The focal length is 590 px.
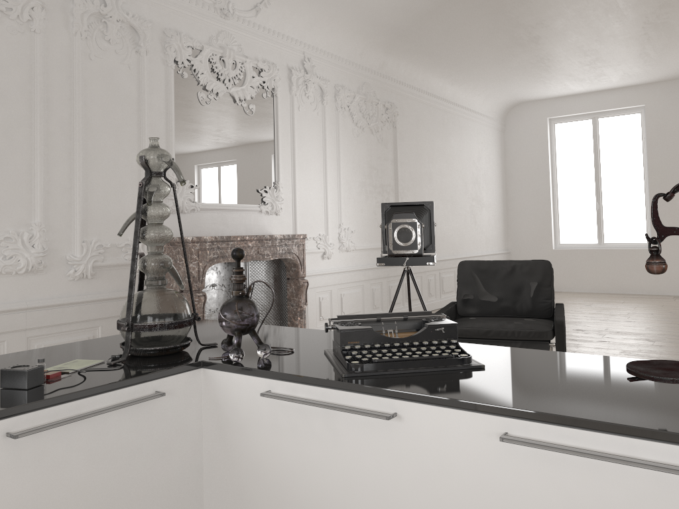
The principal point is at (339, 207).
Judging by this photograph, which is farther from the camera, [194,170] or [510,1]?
[510,1]

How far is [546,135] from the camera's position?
11711 mm

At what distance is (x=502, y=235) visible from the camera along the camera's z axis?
11.9 meters

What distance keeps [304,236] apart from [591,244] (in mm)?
7501

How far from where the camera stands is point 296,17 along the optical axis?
258 inches

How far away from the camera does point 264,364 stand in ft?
5.11

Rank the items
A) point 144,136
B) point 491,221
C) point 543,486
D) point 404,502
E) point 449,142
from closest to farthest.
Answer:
point 543,486, point 404,502, point 144,136, point 449,142, point 491,221

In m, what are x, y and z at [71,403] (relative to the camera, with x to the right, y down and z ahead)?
(-0.60, 0.44, 1.32)

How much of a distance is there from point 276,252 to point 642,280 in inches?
314

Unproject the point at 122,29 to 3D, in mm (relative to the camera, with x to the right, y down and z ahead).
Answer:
(-1801, -1478, 4861)

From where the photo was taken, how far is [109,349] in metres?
1.83

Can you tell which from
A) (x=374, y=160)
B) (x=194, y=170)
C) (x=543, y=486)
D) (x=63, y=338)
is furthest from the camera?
(x=374, y=160)

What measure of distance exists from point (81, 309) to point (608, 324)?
20.3ft

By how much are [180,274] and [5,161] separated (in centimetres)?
153

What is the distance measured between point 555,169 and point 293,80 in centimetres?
710

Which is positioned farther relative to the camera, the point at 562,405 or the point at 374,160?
the point at 374,160

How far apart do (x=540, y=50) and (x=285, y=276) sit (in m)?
5.24

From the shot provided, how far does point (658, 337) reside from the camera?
650 centimetres

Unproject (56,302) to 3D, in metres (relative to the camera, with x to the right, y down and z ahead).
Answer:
(-2.06, 0.69, 4.25)

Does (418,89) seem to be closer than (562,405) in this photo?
No

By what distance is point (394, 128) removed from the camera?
847cm

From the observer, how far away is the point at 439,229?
9.51 m

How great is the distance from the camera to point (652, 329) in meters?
7.00
